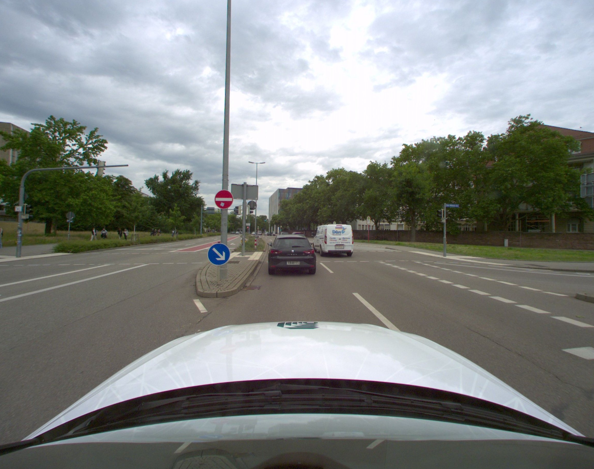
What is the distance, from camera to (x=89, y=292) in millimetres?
6766

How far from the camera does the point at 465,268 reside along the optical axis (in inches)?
433

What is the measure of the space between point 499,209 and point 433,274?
42.0 metres

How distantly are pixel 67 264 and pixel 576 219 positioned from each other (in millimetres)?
66287

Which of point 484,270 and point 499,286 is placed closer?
point 499,286

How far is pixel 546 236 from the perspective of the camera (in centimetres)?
3554

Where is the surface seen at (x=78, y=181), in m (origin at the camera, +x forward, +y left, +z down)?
(27.15, 24.20, -5.84)

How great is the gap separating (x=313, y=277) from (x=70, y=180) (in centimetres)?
3306

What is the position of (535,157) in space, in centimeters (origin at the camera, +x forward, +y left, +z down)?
(3463, -3302, -1060)

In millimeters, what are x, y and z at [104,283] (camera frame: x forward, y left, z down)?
(8084, 6251, 1557)

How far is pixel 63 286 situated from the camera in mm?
7688

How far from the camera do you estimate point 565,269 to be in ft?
41.3

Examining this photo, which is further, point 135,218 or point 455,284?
point 135,218

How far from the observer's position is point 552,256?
17.9 meters

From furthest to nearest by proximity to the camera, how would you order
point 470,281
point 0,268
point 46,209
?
point 46,209 > point 0,268 > point 470,281

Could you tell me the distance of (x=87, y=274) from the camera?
32.5 feet

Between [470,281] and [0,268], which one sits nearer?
[470,281]

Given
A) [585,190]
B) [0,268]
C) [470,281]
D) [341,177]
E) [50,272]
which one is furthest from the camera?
[341,177]

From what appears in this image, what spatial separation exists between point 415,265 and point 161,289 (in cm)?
1022

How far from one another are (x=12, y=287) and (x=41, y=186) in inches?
1182

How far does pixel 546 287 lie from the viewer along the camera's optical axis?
23.6 feet

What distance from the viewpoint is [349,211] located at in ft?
195

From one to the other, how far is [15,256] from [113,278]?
13.5 m
